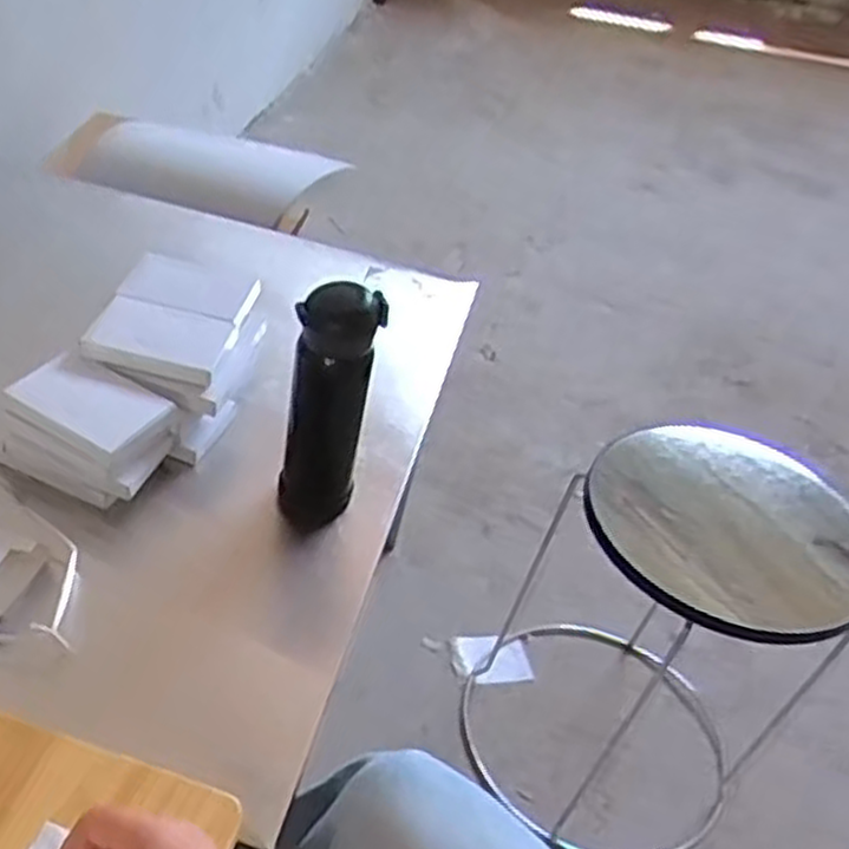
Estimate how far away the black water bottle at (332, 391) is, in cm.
78.1
